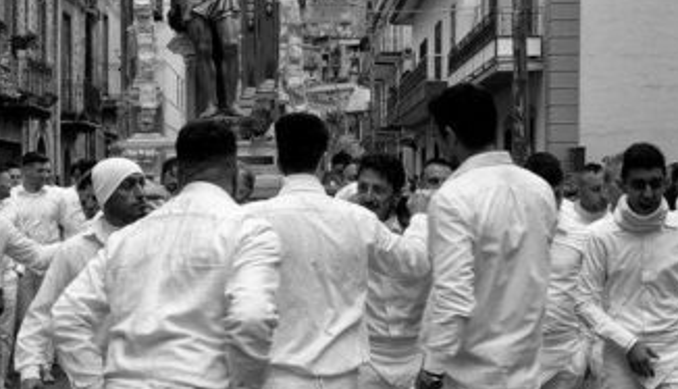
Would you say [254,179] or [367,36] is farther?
[367,36]

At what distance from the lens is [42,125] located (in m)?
31.4

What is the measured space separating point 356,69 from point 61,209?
42.8m

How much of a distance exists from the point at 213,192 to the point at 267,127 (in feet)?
25.9

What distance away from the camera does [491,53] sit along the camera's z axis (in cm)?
2658

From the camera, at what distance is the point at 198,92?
12309 millimetres

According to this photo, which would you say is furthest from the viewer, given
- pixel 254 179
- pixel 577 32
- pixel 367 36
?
pixel 367 36

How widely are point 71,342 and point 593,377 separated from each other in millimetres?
4813

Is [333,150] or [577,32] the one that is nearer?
[333,150]

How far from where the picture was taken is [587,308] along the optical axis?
6.34 metres

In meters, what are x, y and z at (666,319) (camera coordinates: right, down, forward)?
(1.54, 0.59, 6.31)

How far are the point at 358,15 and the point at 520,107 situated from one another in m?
44.2

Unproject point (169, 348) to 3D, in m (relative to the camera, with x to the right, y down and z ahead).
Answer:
(-0.50, 0.46, 3.86)

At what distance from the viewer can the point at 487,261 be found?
5170 mm

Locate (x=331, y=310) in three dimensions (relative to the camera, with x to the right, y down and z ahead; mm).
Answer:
(-29, 448, 5041)

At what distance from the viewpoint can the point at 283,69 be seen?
12.2 metres

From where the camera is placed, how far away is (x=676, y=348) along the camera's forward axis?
20.6ft

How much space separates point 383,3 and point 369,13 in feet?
27.8

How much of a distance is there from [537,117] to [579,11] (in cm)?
247

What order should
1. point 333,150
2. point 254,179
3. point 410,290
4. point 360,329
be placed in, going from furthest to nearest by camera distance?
point 333,150 → point 254,179 → point 410,290 → point 360,329

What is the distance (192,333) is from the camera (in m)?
3.88

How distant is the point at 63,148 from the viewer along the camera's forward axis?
34.3 meters
